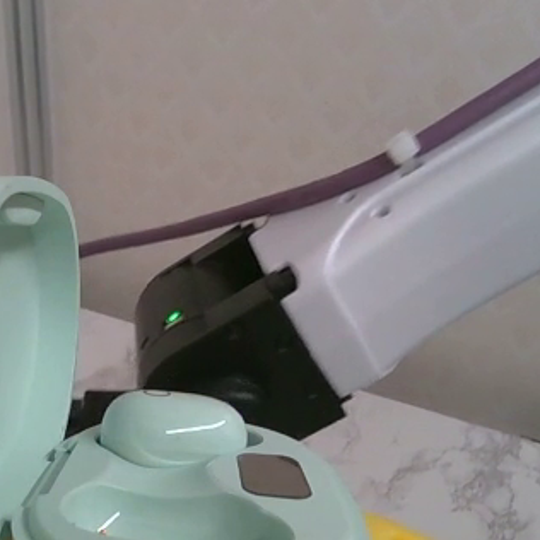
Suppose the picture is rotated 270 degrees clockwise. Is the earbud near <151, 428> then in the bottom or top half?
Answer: bottom
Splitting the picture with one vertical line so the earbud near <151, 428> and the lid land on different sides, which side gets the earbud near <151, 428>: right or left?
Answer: right
